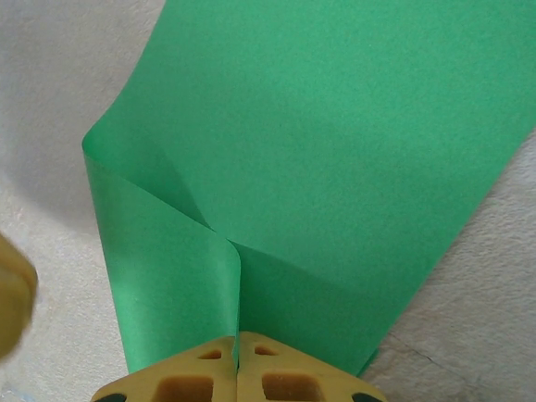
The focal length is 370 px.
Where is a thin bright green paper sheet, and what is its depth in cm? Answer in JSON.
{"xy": [292, 155], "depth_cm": 8.9}
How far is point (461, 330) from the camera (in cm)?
7.3
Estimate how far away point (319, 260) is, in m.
0.09
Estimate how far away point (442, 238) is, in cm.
7.4
